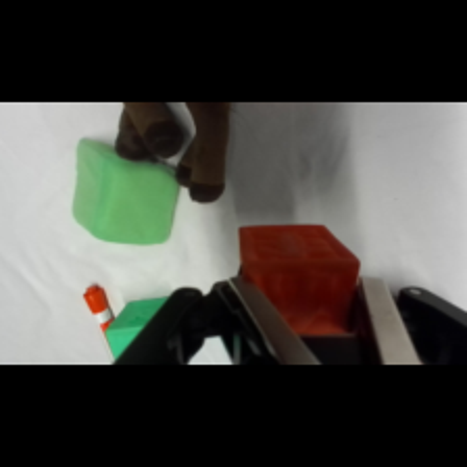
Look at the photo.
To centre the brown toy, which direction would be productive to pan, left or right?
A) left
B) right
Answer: A) left
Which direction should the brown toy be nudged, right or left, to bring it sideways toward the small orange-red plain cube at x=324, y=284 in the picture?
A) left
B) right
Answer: B) right
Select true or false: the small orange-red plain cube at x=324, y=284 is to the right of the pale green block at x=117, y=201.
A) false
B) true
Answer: B) true
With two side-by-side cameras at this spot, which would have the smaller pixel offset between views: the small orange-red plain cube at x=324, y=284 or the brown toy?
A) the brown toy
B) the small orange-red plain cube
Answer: A) the brown toy
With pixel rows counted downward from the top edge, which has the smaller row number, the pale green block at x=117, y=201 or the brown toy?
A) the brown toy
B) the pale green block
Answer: A) the brown toy
